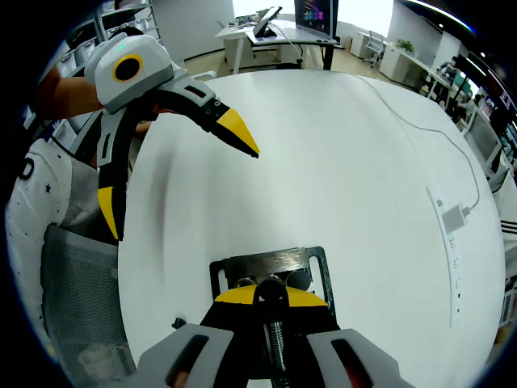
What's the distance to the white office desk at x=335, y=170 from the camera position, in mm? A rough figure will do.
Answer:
Approximately 241 millimeters.
